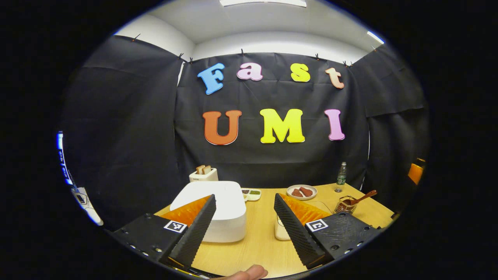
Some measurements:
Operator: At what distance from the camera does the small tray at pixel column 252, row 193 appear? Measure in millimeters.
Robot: That's 730 millimeters.
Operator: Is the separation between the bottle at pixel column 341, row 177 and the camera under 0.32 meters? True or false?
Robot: False
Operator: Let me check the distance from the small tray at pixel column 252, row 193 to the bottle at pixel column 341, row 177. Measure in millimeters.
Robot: Best guess: 593 millimeters.
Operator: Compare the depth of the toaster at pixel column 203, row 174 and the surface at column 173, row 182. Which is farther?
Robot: The surface at column 173, row 182 is the farther one.
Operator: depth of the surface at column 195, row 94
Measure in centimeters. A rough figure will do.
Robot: I'd estimate 96 centimeters.
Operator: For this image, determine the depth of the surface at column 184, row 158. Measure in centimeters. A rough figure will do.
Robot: That's 97 centimeters.
